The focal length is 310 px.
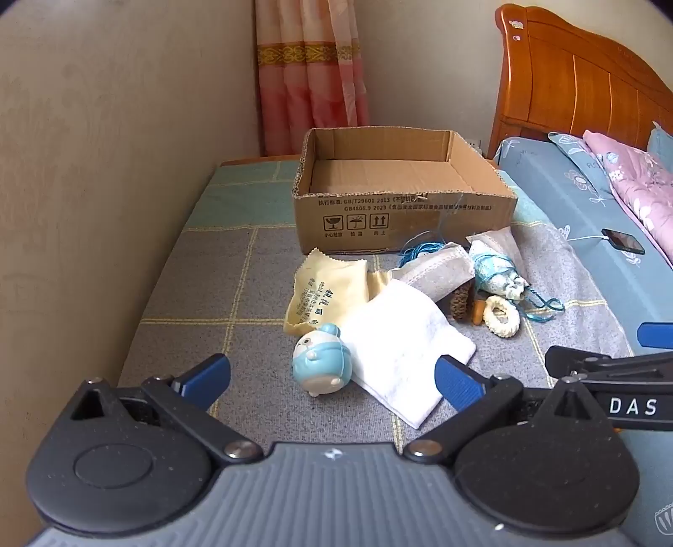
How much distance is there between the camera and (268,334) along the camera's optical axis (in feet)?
0.927

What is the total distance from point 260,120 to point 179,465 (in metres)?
0.996

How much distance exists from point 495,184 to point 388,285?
8.19 inches

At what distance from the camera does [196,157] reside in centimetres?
46.1

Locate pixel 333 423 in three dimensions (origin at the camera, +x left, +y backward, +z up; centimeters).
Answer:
(-0.1, -22.2, -10.6)

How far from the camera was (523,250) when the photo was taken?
1.156 ft

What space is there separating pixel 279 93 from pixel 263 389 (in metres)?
0.839

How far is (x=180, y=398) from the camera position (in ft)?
0.263

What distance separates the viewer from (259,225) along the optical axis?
0.401m

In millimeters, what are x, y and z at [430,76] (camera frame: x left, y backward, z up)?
(-409, -1058, 864)

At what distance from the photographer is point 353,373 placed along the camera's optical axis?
243mm

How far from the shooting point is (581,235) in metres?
0.644

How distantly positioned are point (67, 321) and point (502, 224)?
458 millimetres

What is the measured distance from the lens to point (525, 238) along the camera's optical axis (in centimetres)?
36.7

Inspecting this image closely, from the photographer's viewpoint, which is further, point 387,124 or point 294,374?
point 387,124

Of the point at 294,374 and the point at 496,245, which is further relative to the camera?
the point at 496,245

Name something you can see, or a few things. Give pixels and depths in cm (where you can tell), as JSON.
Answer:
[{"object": "brown cardboard box", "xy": [400, 189]}, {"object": "white folded cloth", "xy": [406, 351], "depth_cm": 24.7}, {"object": "round pale-blue plush toy", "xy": [321, 363], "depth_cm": 21.4}]

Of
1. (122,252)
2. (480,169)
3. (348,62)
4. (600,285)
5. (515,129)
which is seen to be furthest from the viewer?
(515,129)
